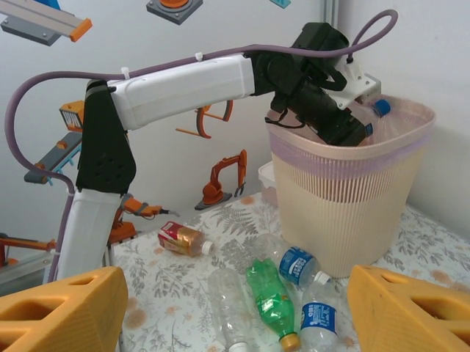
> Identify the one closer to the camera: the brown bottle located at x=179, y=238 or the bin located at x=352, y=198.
bin
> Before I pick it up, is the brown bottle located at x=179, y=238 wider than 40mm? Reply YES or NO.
YES
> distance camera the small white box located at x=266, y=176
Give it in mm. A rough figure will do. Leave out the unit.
770
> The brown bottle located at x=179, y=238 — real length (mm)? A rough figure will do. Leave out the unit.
132
